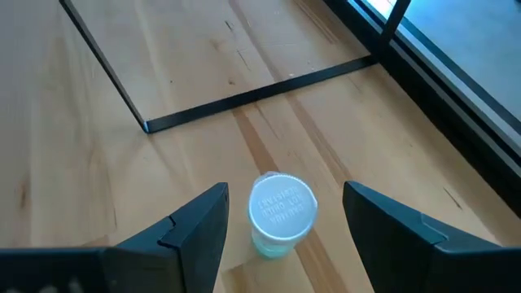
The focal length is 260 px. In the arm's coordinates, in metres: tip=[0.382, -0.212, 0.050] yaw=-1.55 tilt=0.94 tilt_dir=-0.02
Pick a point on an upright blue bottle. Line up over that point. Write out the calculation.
Upright blue bottle: pixel (280, 213)
Spot straight below the gripper: (291, 191)
Error right in the image ≈ -0.006 m
Error up in the image ≈ -0.012 m
Image right, in the arm's axes = (cos(yaw), sin(yaw)) = (cos(-1.55), sin(-1.55)) = (0.021, -1.000)
Image up, in the arm's axes = (-sin(yaw), cos(yaw)) = (1.000, 0.021)
Move = error right · image right + error up · image up = -0.006 · (0.021, -1.000) + (-0.012) · (1.000, 0.021) = (-0.012, 0.006) m
Target = tip + move = (0.382, -0.212) + (-0.012, 0.006) = (0.370, -0.206) m
Length of the move = √((-0.012)² + 0.006²) = 0.013 m
Lined up before moving (within 0.02 m)? 0.013 < 0.02, so yes
